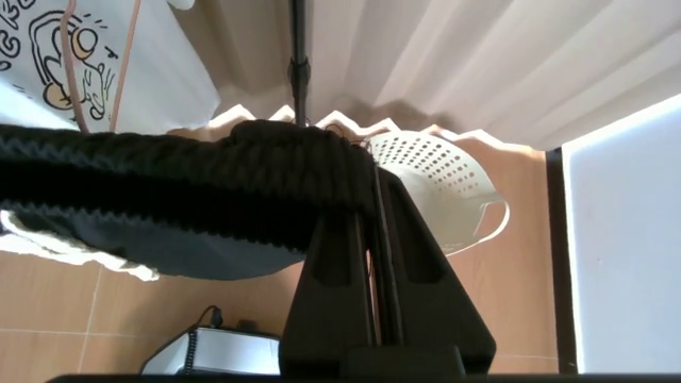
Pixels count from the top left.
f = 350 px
Prompt: How far off is the spot at pixel (643,177) from the spot at pixel (524,148) (m)? Number only.
Response: 0.500

Prompt: please estimate depth for the spot at pixel (253,85)
(in m) Number only.
Response: 1.103

Prompt: Guess how far the spot at pixel (643,262) is from the lens. (in m) Number only.
Response: 1.015

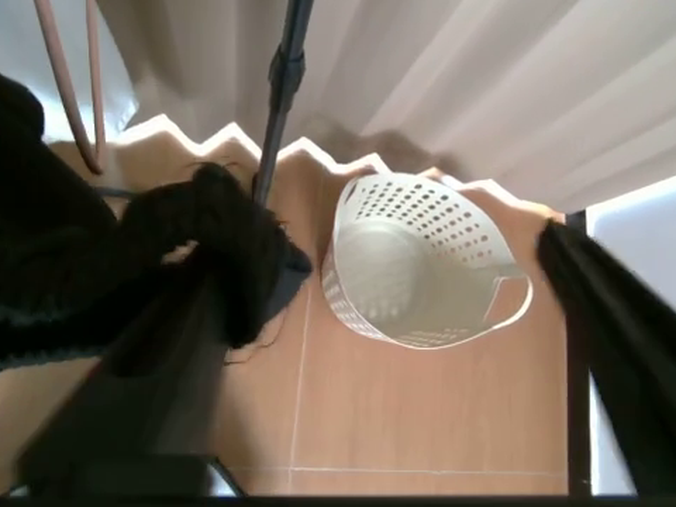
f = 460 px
Prompt: How far off is the spot at pixel (361,251) from the spot at pixel (468,237) (m)? Number only.
Response: 0.308

Prompt: please estimate depth for the spot at pixel (361,251)
(in m) Number only.
Response: 1.320

Prompt: Guess how far the spot at pixel (295,126) is from the lens. (in m) Number only.
Response: 1.223

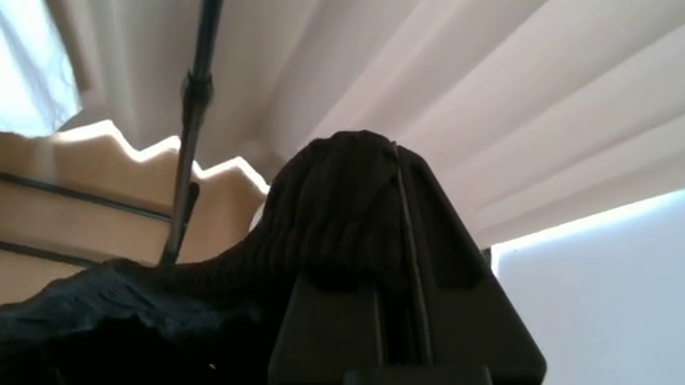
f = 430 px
Prompt: How far off is the spot at pixel (520,81) from the spot at pixel (676,380) (m)? Number only.
Response: 0.693

Prompt: please estimate depth for the spot at pixel (586,202)
(in m) Number only.
Response: 1.125

Prompt: Guess how far the spot at pixel (676,380) is from the lens. (in m) Number only.
Response: 0.874

